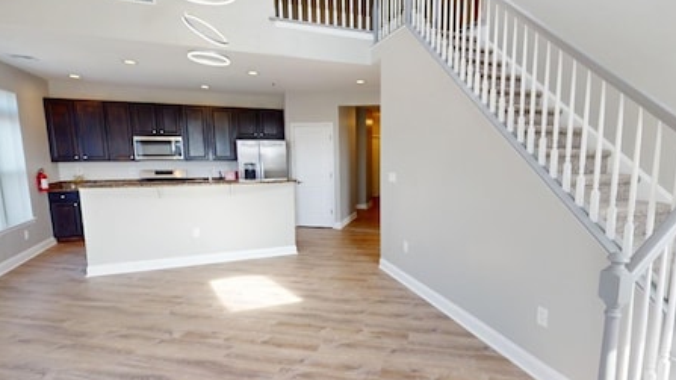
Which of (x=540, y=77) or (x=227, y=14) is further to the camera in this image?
(x=227, y=14)

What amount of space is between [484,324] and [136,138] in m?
6.25

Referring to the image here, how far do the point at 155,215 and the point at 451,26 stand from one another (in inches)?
154

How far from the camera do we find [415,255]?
3.72 metres

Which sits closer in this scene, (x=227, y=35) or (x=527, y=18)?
(x=527, y=18)

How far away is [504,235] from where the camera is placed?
245 cm

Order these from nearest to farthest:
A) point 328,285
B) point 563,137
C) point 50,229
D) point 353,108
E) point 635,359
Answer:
point 635,359 < point 563,137 < point 328,285 < point 50,229 < point 353,108

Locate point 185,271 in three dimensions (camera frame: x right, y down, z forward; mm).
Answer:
(-1753, 972, 4609)

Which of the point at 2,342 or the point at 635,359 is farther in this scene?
the point at 2,342

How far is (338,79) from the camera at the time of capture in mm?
5625

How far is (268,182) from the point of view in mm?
5033

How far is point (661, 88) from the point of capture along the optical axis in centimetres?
244

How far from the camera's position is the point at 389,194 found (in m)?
4.19

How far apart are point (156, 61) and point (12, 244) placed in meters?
2.94

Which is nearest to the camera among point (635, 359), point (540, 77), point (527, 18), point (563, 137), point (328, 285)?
point (635, 359)

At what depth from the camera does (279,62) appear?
15.4ft

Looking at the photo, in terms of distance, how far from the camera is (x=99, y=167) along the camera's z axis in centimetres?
684

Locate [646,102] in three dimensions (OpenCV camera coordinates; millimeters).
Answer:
(1396, -396, 1543)

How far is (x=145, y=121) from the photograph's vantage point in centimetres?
674

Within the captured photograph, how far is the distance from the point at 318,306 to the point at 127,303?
1790 millimetres

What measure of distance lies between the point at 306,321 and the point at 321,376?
2.61 feet

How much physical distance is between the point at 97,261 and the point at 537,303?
4.63 metres

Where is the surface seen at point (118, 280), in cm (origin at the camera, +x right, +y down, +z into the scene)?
(-235, 100, 437)
